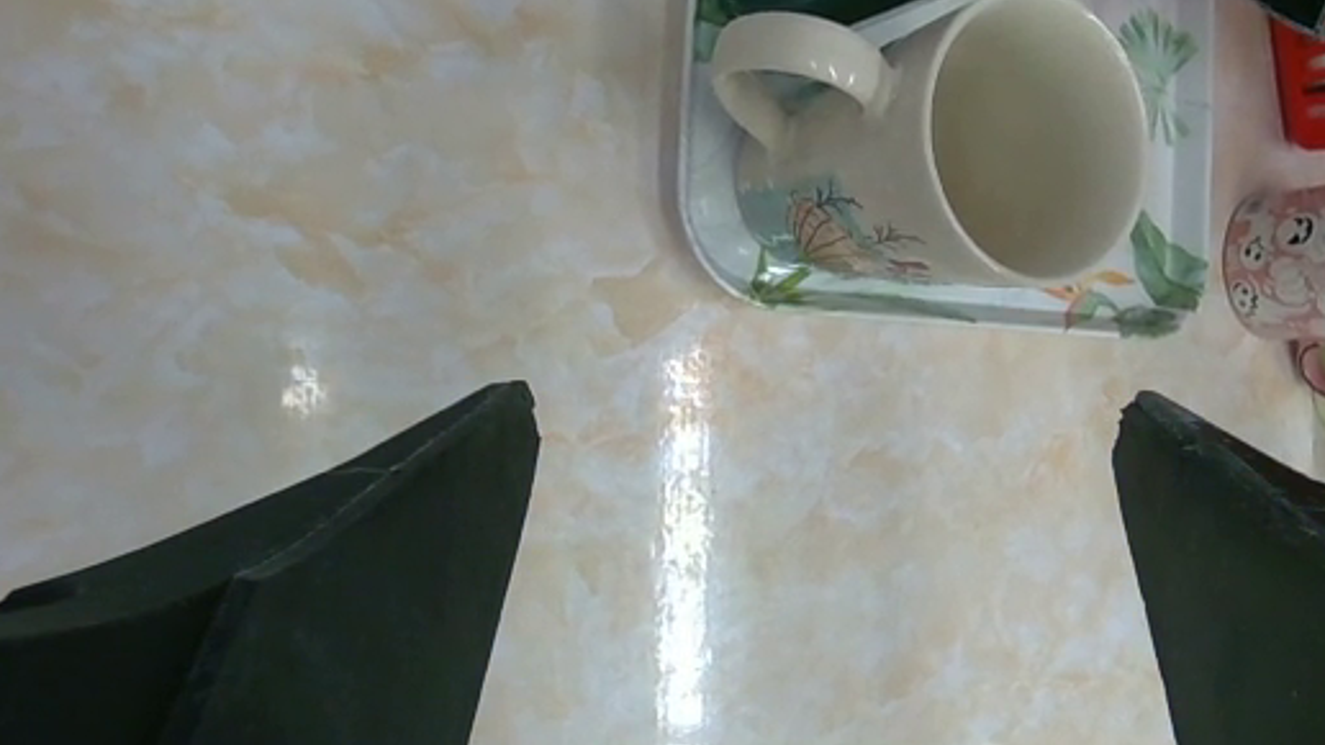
Is the beige mug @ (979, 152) under 0.11 m across?
A. No
B. Yes
Answer: B
hey, quick one: which side does the beige mug need to scoot toward to be centred horizontally in the picture?
A. right
B. left
Answer: B
